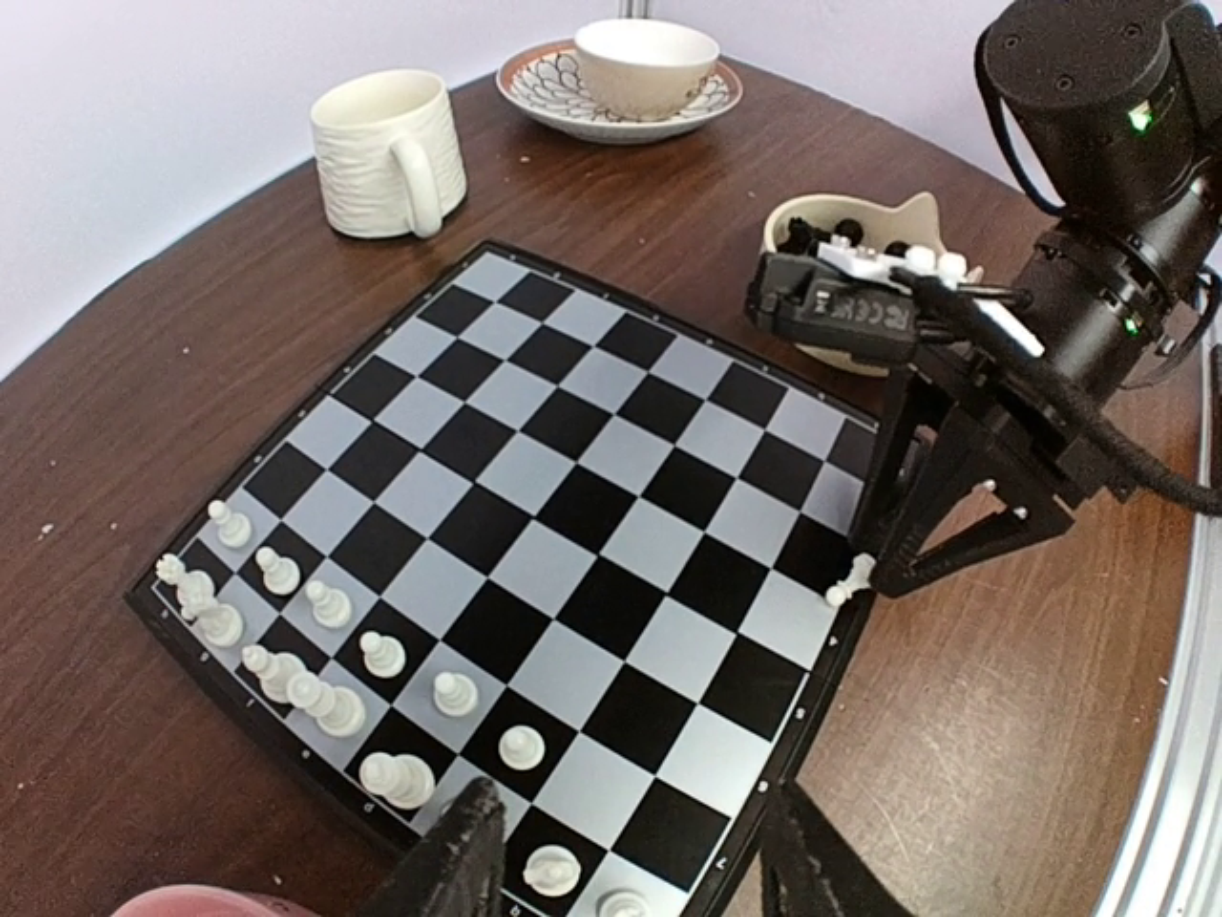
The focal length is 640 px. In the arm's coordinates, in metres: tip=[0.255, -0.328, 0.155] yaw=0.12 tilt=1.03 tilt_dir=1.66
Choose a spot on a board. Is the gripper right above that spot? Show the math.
Board: pixel (554, 488)
Where the gripper would land: (616, 842)
Error right in the picture ≈ -0.028 m
Error up in the picture ≈ 0.141 m
Picture right, in the arm's axes = (cos(yaw), sin(yaw)) = (cos(0.12), sin(0.12)) = (0.993, 0.120)
Picture up, in the arm's axes = (-sin(yaw), cos(yaw)) = (-0.120, 0.993)
Move = error right * picture right + error up * picture up = -0.028 * (0.993, 0.120) + 0.141 * (-0.120, 0.993) = (-0.045, 0.137) m
Goal = tip + move = (0.255, -0.328) + (-0.045, 0.137) = (0.210, -0.191) m
Distance to move = sqrt((-0.045)^2 + 0.137^2) = 0.144 m
Lined up (within 0.02 m)? 0.144 >= 0.02, so no
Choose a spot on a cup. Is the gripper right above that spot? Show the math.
Cup: pixel (388, 153)
Where the gripper would land: (616, 842)
Error right in the picture ≈ -0.144 m
Error up in the picture ≈ 0.337 m
Picture right, in the arm's axes = (cos(yaw), sin(yaw)) = (cos(0.12), sin(0.12)) = (0.993, 0.120)
Picture up, in the arm's axes = (-sin(yaw), cos(yaw)) = (-0.120, 0.993)
Move = error right * picture right + error up * picture up = -0.144 * (0.993, 0.120) + 0.337 * (-0.120, 0.993) = (-0.183, 0.317) m
Goal = tip + move = (0.255, -0.328) + (-0.183, 0.317) = (0.072, -0.011) m
Distance to move = sqrt((-0.183)^2 + 0.317^2) = 0.366 m
Lined up (within 0.02 m)? 0.366 >= 0.02, so no
